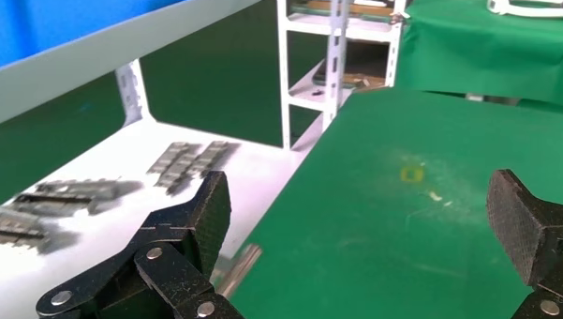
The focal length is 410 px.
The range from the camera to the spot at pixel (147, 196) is 70.2 centimeters.
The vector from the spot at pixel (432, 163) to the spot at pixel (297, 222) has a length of 23.0 centimeters.
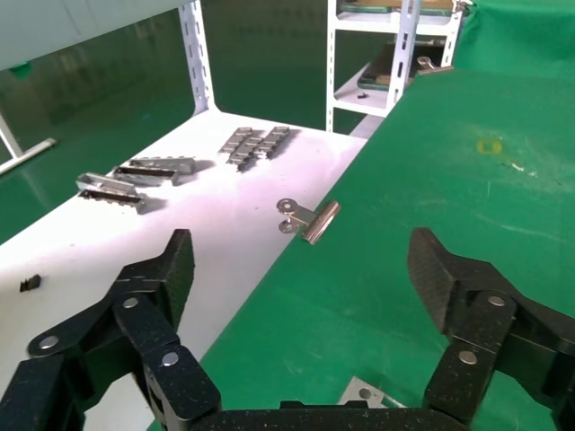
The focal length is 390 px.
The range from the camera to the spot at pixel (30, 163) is 235.4 centimeters.
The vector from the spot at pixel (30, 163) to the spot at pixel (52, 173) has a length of 23.9 centimeters.
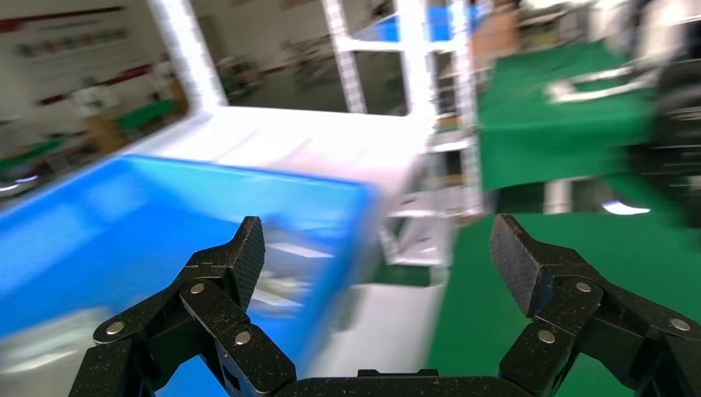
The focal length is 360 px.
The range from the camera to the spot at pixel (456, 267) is 66.7 centimeters.
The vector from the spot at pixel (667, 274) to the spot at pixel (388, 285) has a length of 48.8 centimeters.
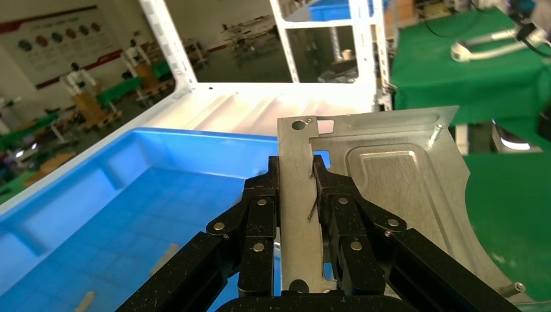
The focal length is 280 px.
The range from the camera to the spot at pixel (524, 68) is 101.2 centimeters.
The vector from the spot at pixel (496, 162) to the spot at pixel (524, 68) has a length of 62.3 centimeters.
